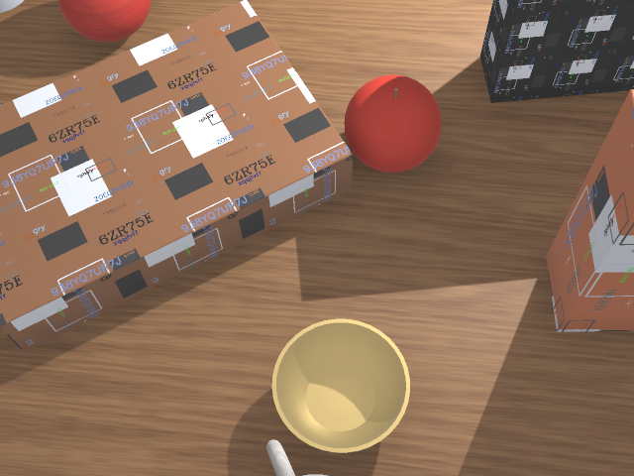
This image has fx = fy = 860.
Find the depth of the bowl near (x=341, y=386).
I'd say 65.6 cm.
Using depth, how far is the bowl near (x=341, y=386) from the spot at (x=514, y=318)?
Just about 15.0 cm.
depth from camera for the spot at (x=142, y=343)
I'd say 67.9 cm.
